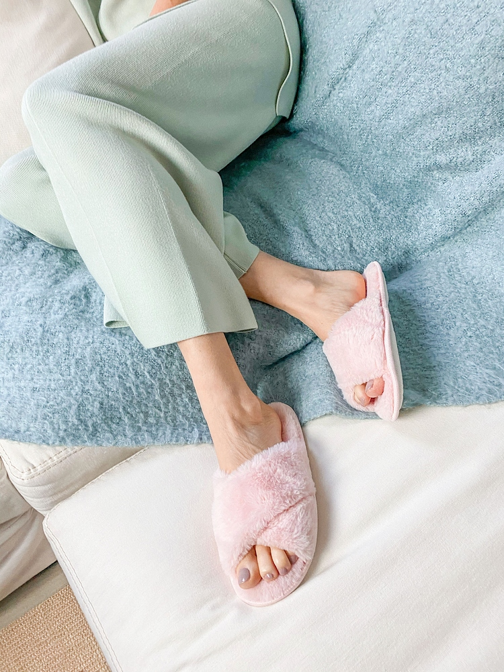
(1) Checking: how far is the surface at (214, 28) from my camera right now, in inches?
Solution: 37.5 in.
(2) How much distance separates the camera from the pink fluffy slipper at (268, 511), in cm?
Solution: 79.1 cm.
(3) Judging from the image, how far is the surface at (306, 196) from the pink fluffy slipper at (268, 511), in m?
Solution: 0.478 m.
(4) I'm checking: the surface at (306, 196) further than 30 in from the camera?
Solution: Yes.
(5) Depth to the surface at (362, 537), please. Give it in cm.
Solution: 79.2 cm.
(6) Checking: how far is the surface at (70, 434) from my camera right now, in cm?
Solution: 90.8 cm.
